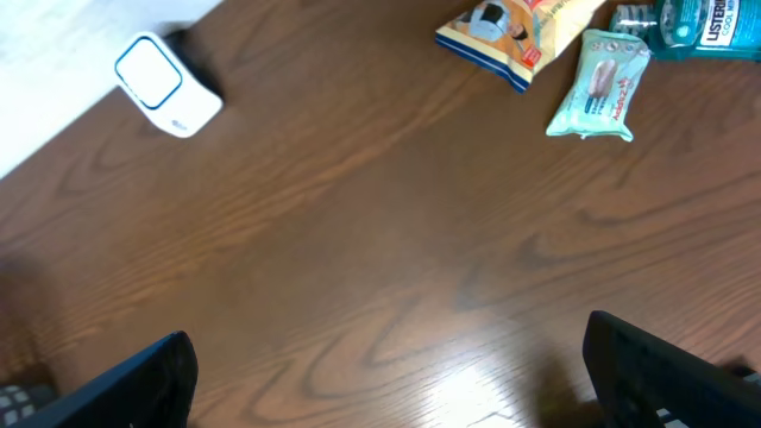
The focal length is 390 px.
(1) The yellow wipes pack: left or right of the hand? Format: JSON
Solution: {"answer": "right"}
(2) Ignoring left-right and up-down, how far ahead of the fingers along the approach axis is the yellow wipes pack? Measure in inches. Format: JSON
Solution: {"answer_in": 14.9}
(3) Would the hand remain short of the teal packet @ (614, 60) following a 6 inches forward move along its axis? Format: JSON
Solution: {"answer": true}
